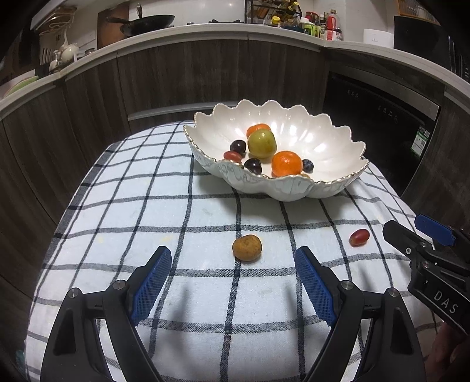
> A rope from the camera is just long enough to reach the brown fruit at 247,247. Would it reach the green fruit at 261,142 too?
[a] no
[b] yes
a
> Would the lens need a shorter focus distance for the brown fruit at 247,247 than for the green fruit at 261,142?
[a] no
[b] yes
b
